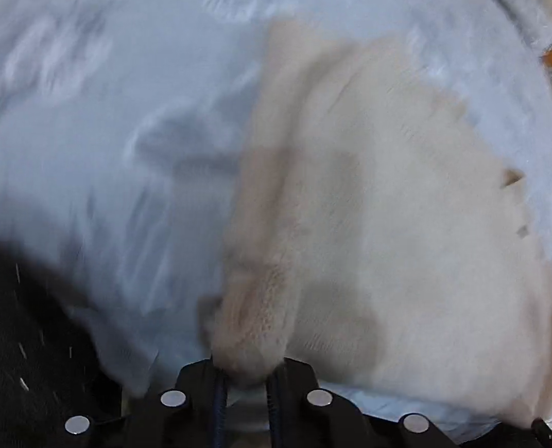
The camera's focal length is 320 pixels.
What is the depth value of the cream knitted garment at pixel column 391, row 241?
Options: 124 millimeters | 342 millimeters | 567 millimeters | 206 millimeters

206 millimeters

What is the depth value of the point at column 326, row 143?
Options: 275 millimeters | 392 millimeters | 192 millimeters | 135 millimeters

192 millimeters

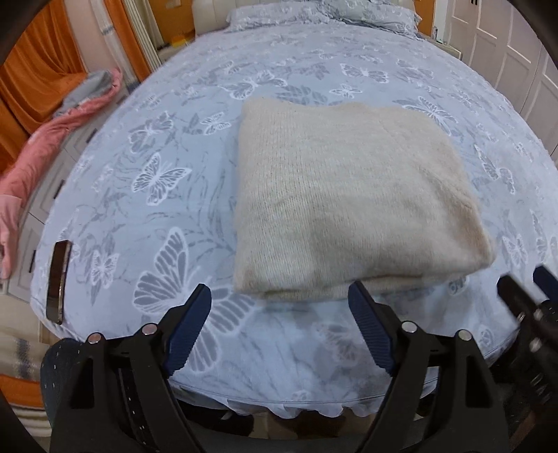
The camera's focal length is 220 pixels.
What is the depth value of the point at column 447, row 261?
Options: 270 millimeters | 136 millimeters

136 millimeters

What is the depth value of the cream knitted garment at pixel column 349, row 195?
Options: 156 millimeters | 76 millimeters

156 millimeters

